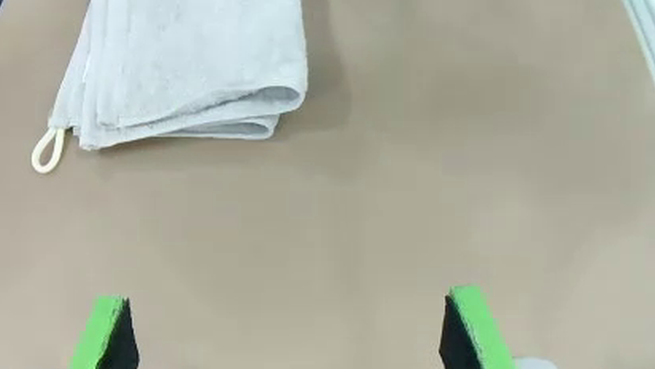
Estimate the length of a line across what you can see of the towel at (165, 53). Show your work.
Physical size: about 19.4 cm
Opposite edges: (68, 69), (302, 33)
Size in pixels = sqrt((302 - 68)^2 + (69 - 33)^2) = 237 px
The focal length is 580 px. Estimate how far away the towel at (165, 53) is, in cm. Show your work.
Depth = focal length * physical size / size in pixels = 580 * 19.4 / 237 = 47.5 cm
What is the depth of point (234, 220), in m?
0.386
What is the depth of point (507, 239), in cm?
37.6
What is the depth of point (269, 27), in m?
0.461
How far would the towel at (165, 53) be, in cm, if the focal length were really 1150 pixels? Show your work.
Depth = focal length * physical size / size in pixels = 1150 * 19.4 / 237 = 94.1 cm
